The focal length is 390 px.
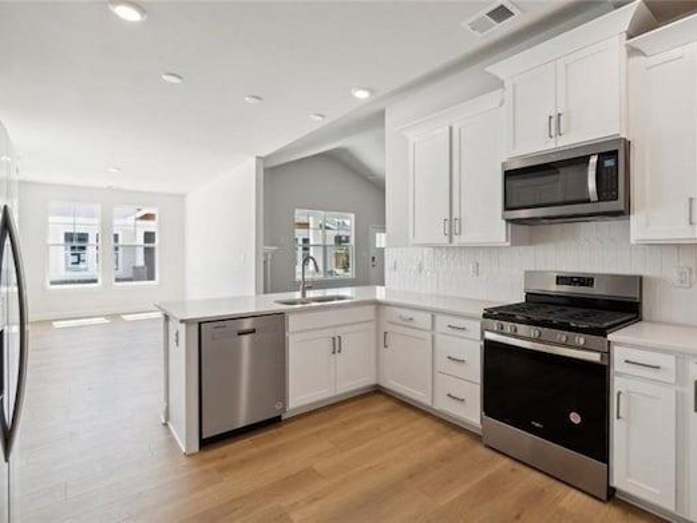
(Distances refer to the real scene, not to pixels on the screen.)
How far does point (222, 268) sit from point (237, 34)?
4.92 meters

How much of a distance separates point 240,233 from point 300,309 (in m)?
3.60

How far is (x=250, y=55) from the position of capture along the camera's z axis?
105 inches

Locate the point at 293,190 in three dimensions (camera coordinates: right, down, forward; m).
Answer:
(-1.11, -1.42, 7.76)

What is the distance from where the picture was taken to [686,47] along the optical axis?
6.23 ft

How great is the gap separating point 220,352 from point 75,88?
2554 millimetres

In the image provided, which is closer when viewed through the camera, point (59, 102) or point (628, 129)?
point (628, 129)

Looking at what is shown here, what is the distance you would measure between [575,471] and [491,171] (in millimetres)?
1946

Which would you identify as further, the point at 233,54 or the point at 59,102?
the point at 59,102

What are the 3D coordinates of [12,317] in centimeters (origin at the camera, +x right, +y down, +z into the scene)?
(-124, 21, 143)

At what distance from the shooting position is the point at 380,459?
240 centimetres

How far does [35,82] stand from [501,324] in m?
3.93

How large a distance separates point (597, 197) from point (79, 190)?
8.77 metres

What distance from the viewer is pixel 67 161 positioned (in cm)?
567

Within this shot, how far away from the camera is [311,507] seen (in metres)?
1.95

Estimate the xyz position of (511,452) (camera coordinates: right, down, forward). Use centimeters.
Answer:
(100, 117, 236)

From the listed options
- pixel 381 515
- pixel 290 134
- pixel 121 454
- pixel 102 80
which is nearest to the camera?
pixel 381 515

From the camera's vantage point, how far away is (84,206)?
7.79 metres

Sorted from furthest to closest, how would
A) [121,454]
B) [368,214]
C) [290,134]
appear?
[368,214] → [290,134] → [121,454]

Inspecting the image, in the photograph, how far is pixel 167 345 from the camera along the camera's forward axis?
283 centimetres

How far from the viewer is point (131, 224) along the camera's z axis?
27.3 ft

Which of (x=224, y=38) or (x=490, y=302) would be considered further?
(x=490, y=302)

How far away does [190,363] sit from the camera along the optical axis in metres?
2.45
